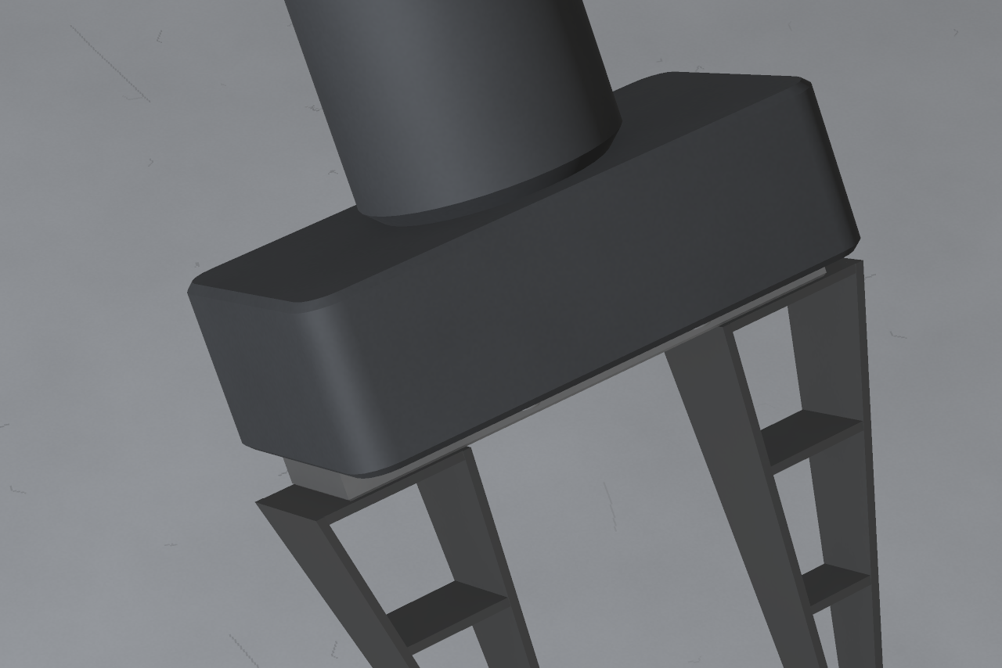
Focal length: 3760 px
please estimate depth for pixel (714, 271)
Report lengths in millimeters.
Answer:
619 mm
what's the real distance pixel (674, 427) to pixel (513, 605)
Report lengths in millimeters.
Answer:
388 mm
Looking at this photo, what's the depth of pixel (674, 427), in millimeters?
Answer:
1012 mm
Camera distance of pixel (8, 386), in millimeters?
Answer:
1021 mm
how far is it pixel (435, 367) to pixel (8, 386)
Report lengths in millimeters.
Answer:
441 mm
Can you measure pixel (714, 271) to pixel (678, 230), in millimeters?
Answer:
10 mm
